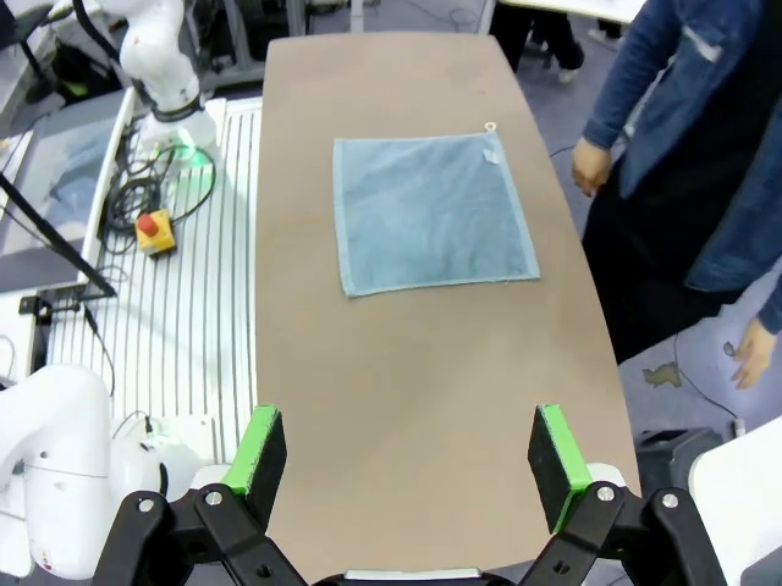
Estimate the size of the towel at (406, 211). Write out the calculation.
Real size ≈ 34.9 cm
Opposite edges: (334, 219), (518, 201)
Apparent size = √((518 − 334)² + (219 − 201)²) = 185 px
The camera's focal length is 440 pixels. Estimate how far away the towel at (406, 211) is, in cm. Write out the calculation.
Depth = focal length × real size / apparent size = 440 × 34.9 / 185 = 83.0 cm
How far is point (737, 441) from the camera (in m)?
0.663
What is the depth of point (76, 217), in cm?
83.2
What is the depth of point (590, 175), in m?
0.786
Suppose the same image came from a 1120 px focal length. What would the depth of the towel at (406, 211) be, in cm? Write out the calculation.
Depth = focal length × real size / apparent size = 1120 × 34.9 / 185 = 211.3 cm
